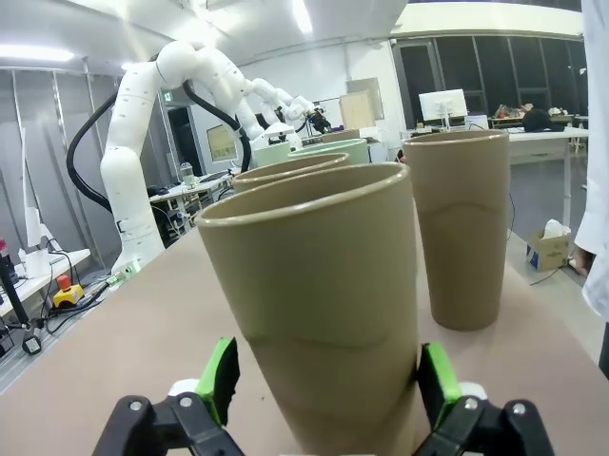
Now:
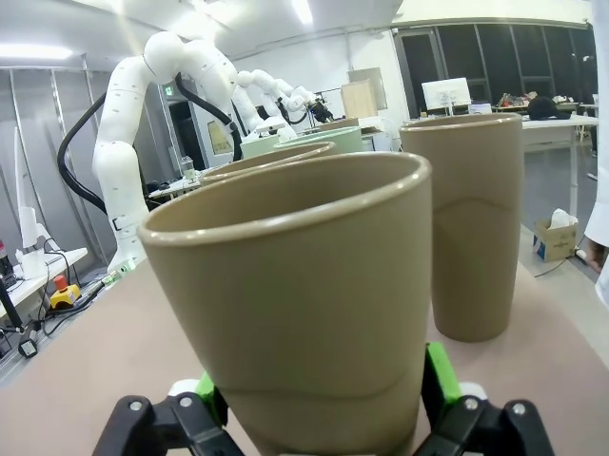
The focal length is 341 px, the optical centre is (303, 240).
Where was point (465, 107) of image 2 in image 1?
[461, 119]
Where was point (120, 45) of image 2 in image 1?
[124, 49]
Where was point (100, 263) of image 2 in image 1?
[96, 266]
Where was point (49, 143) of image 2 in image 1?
[48, 146]
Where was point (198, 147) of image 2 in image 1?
[195, 153]
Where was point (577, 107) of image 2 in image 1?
[572, 119]
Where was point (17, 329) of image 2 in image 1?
[23, 325]
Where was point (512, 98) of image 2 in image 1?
[508, 109]
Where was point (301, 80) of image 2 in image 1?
[299, 89]
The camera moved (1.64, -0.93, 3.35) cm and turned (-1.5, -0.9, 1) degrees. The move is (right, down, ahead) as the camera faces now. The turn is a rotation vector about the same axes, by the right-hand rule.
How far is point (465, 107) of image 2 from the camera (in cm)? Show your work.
In image 1: (461, 119)
Lens distortion: too large to triangulate
Estimated depth ≈ 450.7 cm
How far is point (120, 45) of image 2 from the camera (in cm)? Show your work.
In image 1: (124, 49)
Lens distortion: too large to triangulate
Estimated depth ≈ 341.0 cm
